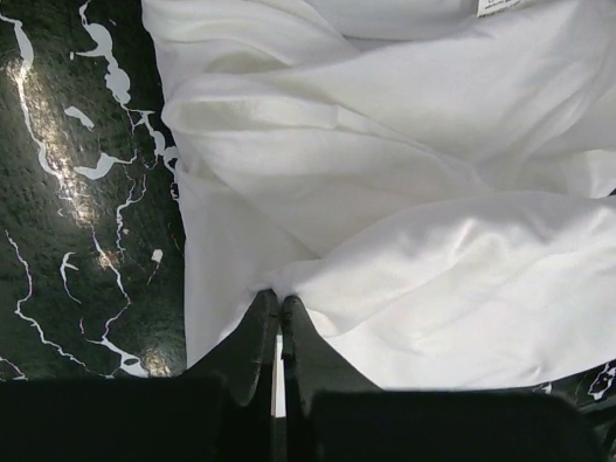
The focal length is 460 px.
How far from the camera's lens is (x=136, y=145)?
181 mm

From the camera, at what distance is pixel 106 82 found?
16.7 cm

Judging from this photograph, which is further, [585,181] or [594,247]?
[585,181]

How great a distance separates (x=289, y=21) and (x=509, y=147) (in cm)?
11.4

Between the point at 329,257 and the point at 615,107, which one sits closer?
the point at 329,257

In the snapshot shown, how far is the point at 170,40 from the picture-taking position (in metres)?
0.153

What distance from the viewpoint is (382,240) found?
15.4 centimetres

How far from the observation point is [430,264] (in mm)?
157

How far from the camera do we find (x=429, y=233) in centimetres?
15.8

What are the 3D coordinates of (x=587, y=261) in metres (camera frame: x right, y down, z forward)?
(0.112, 0.012, 0.186)

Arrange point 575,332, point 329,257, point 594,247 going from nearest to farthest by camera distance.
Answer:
1. point 329,257
2. point 594,247
3. point 575,332

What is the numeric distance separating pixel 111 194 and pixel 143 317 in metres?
0.067

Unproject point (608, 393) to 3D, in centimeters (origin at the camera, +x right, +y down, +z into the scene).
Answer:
(26.7, 14.5, 40.8)

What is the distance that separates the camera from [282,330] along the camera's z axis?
0.111 metres

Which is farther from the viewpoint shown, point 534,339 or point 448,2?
point 534,339

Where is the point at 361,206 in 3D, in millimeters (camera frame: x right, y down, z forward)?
(21, -9, 180)

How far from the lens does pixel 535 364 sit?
0.210 metres

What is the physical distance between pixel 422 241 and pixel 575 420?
12.6 cm

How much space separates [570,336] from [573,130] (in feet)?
0.305

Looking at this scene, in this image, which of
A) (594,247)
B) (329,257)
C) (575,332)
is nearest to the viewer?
(329,257)

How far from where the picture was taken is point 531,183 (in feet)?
0.706

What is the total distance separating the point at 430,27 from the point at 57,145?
15.2 centimetres

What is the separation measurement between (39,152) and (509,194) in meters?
0.180
